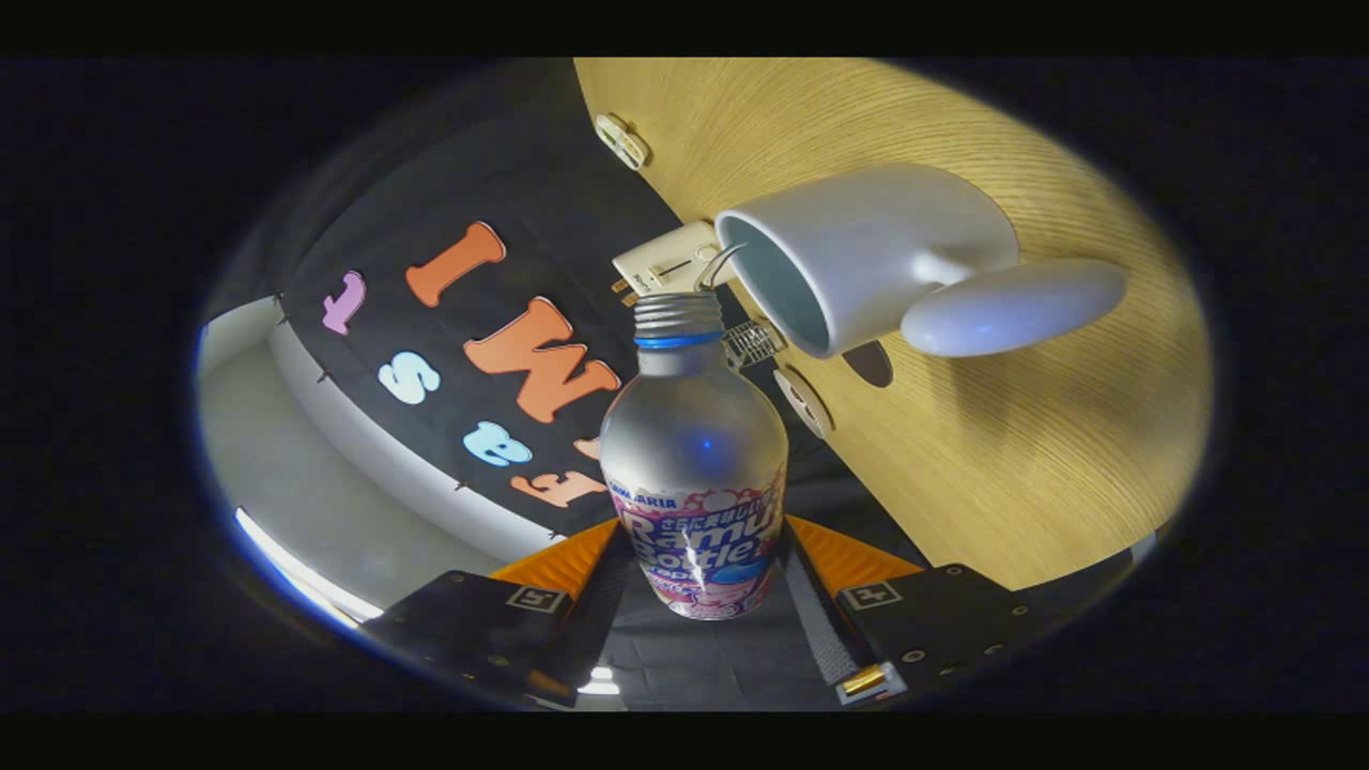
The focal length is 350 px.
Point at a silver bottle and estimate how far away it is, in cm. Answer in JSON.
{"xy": [695, 450], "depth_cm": 9.9}
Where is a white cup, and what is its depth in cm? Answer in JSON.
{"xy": [857, 257], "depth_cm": 9.0}
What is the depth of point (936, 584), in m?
0.066
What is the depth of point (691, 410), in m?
0.101
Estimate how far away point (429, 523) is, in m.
1.724
